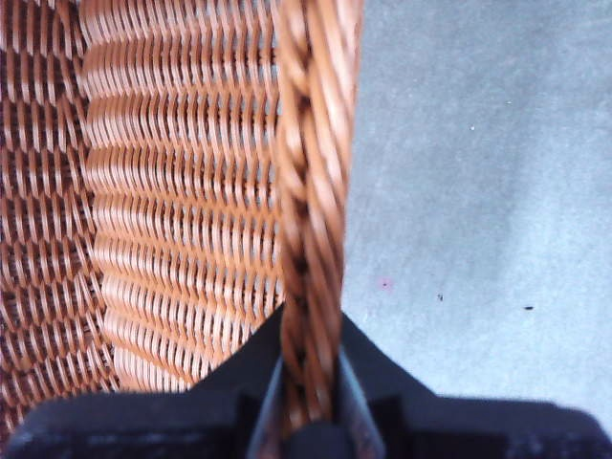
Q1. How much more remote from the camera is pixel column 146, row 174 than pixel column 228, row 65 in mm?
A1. Roughly 33 millimeters.

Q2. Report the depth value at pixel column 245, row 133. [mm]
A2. Roughly 184 millimeters.

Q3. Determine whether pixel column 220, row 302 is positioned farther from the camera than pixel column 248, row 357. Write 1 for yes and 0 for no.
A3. 1

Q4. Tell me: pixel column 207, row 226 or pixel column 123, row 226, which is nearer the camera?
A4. Pixel column 207, row 226.

